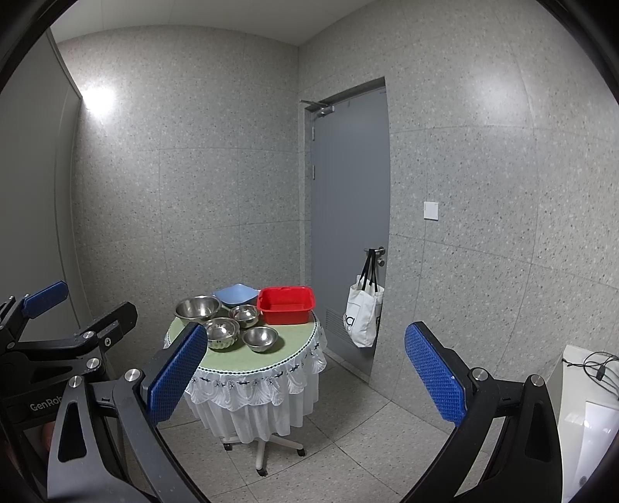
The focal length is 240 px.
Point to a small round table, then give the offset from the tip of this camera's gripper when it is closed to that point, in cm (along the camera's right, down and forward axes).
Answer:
(294,348), offset (-2.8, 26.5, 62.2)

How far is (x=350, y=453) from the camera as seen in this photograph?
3.348 feet

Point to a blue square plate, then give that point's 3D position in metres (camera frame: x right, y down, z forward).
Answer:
(236, 294), at (-0.323, 0.179, 1.125)

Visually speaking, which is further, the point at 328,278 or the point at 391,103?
the point at 328,278

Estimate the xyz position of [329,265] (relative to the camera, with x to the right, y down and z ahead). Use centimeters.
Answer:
(22.7, 6.5, 204.8)

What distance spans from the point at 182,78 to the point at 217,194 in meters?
1.019

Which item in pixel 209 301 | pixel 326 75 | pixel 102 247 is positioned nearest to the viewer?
pixel 209 301

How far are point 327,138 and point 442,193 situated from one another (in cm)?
115.1

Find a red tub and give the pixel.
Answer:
[285,305]

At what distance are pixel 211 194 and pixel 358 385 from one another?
1837 millimetres

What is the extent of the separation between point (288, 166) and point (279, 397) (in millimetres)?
1845

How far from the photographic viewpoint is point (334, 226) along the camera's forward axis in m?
1.922

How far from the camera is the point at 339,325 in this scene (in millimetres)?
2013

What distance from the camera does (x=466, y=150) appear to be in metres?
0.858

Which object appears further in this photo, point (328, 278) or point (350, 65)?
point (328, 278)

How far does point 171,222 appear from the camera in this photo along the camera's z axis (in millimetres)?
1501

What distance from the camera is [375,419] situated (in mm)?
1268

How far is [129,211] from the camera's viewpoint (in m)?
1.292

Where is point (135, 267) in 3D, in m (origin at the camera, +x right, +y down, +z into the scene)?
(-1.180, 0.064, 1.379)

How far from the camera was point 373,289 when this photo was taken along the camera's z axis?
1501mm
